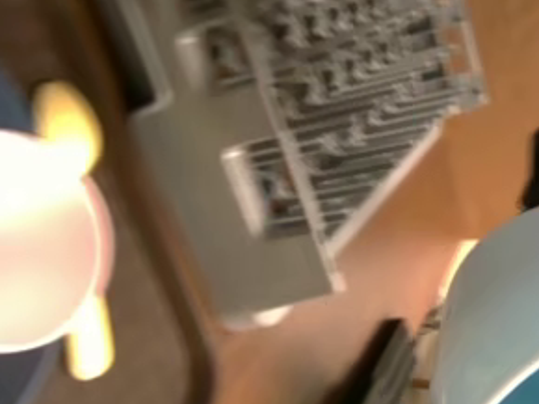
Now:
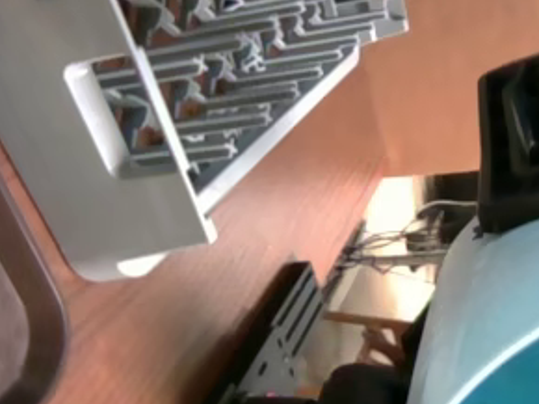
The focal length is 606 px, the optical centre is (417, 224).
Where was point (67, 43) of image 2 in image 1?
[227, 130]
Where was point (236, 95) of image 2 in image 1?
[341, 168]
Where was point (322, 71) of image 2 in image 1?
[413, 143]
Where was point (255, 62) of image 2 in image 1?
[357, 138]
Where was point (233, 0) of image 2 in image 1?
[335, 86]
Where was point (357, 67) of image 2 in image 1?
[442, 138]
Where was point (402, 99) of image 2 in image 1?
[481, 166]
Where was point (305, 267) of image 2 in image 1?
[399, 323]
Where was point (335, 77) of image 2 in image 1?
[424, 147]
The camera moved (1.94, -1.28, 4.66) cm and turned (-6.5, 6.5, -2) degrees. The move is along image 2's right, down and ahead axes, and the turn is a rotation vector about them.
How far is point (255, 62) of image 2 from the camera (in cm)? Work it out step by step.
Match in image 1: (357, 138)
Lens distortion: small
Without the rotation = (357, 138) rotated by (6.5, -6.5, 2) degrees = (289, 61)
Disparity in x = 289 − 255 = 34 px
Pixels from centre = 289 − 417 = -128 px
Depth = (focal length × move right − pixels from centre × move ahead) ÷ disparity = (606 × 1.94 − (-128) × 4.66) ÷ 34 = (1175.64 − (-596.48)) ÷ 34 = 1772.12 ÷ 34 = 52.1 cm
